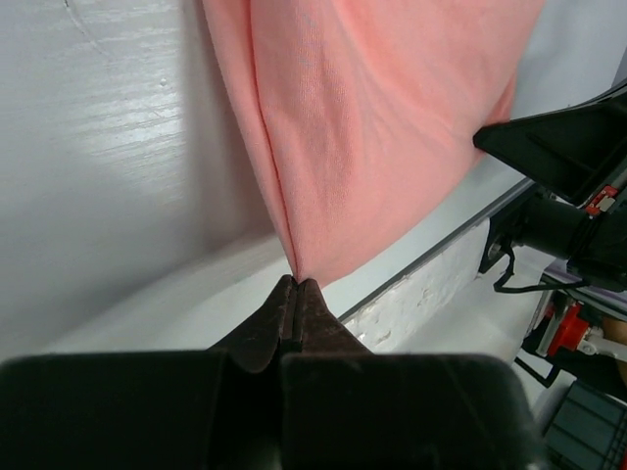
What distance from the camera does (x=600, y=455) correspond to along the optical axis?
6.570 feet

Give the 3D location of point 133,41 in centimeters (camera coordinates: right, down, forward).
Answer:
(-5.3, -5.8, 11.1)

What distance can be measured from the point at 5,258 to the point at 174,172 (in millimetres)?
56

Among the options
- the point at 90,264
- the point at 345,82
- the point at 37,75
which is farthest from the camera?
the point at 345,82

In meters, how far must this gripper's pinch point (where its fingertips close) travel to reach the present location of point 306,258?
0.010

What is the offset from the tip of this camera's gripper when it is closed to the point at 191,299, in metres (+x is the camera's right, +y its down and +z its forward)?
(-0.048, 0.009, 0.015)

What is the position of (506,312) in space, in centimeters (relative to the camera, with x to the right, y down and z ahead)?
(32.2, 12.3, 64.6)

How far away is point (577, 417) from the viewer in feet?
7.109

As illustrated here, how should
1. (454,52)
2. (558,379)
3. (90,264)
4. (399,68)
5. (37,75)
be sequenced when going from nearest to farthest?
(37,75) → (90,264) → (399,68) → (454,52) → (558,379)

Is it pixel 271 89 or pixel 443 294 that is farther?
pixel 443 294

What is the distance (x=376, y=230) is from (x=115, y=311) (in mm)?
124

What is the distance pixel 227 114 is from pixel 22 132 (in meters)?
0.063

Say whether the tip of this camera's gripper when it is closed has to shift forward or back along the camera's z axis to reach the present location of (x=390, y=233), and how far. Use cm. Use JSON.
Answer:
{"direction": "forward", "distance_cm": 6.0}

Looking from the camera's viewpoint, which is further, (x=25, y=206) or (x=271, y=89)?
(x=271, y=89)

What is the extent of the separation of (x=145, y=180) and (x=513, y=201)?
39.9 centimetres

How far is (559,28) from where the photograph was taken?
12.87 inches

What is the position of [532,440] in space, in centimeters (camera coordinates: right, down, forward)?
(1.7, 1.6, 3.0)

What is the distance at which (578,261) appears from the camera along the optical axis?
0.400 meters

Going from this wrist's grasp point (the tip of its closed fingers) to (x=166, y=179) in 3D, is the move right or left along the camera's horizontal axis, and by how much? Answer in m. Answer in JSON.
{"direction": "left", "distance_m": 0.047}

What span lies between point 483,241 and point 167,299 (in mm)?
343

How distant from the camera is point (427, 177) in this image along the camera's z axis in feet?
0.762

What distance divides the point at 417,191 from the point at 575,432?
2589 mm

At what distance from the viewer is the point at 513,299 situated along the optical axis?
0.644m

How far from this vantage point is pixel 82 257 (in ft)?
0.411

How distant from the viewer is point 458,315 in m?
0.460

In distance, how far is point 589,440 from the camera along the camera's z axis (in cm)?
207.1

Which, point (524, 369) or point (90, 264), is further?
point (524, 369)
